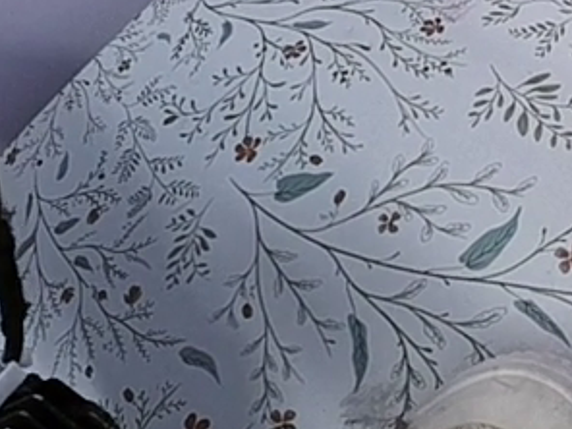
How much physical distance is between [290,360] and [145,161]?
0.618ft

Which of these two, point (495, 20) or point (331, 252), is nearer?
point (331, 252)

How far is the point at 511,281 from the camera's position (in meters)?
0.257

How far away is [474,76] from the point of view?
0.323 metres

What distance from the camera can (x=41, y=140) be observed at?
50.6 centimetres

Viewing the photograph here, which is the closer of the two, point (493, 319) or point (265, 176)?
point (493, 319)

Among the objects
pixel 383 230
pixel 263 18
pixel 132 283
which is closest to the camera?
pixel 383 230

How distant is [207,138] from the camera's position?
0.399 metres

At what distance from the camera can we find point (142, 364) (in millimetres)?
330

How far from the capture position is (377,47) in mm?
368

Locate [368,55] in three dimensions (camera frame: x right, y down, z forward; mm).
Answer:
(47, -91, 369)

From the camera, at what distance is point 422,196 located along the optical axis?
0.986 feet

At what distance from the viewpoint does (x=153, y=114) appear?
44.1cm

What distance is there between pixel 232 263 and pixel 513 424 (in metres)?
0.187

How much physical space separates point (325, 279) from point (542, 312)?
102 mm

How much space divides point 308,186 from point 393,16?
12.2 centimetres

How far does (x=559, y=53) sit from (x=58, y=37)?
456mm

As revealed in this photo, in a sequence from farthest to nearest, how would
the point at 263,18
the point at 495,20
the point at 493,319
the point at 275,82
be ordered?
the point at 263,18, the point at 275,82, the point at 495,20, the point at 493,319

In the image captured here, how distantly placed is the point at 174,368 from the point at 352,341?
0.096 m

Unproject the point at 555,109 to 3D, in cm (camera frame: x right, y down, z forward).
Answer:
(12.6, -5.0, 28.9)

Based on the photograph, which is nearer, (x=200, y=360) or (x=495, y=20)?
(x=200, y=360)

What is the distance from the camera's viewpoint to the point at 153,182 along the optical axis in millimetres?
402

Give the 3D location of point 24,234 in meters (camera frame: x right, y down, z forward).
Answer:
(-0.188, 0.013, 0.448)
